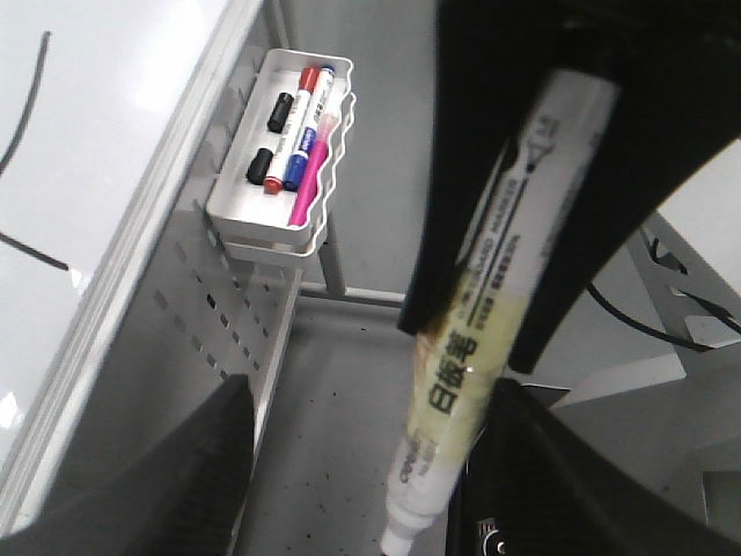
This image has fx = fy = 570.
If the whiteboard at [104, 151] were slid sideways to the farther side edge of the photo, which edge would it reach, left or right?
right
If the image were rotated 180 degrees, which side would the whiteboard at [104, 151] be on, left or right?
right
